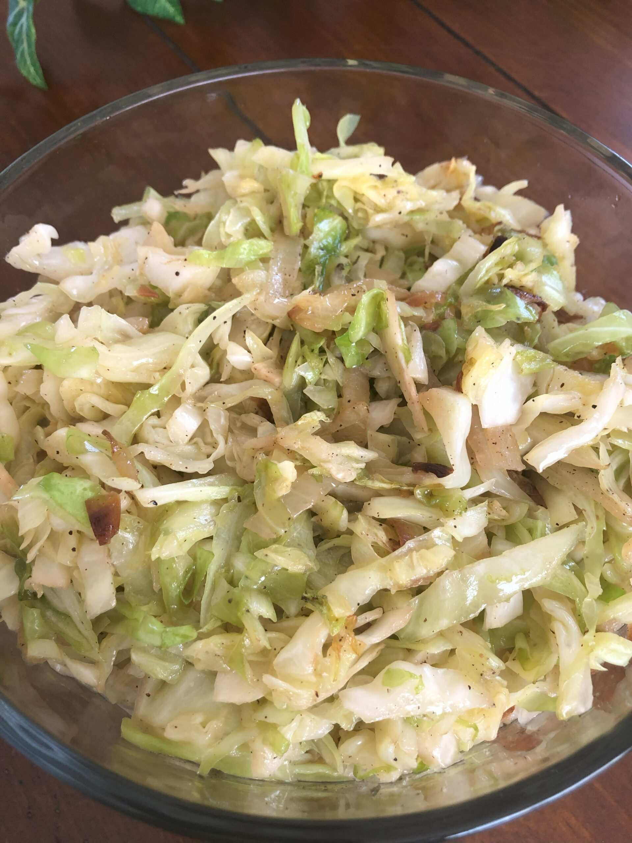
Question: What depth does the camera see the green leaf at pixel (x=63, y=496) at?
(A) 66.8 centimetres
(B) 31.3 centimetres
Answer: (B)

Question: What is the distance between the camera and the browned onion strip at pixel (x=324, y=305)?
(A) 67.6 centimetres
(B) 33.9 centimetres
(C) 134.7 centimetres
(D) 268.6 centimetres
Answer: (B)

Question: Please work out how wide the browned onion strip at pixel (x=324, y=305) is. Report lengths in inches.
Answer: 0.5 inches

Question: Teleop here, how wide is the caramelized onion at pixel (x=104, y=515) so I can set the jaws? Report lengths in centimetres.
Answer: 1.1 centimetres

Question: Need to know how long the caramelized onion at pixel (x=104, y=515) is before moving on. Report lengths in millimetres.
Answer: 18 millimetres

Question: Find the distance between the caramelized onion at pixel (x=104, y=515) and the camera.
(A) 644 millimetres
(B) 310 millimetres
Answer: (B)

